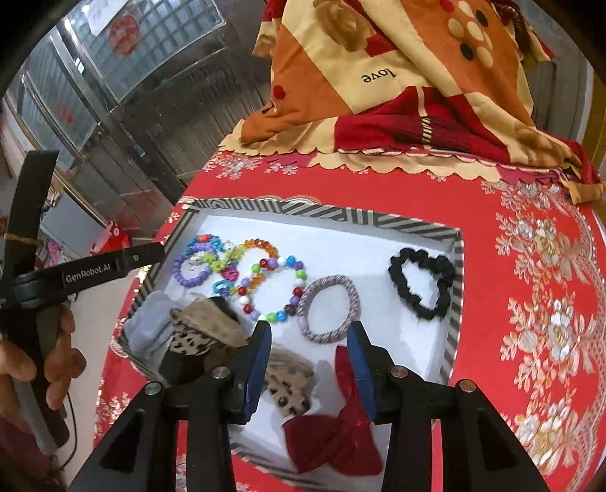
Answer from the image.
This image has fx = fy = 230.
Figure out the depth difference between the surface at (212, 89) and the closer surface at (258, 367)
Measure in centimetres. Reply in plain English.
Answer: About 43 centimetres further away.
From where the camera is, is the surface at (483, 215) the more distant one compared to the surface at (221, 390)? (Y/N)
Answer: Y
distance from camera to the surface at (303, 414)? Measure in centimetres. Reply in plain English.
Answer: Approximately 16 centimetres.
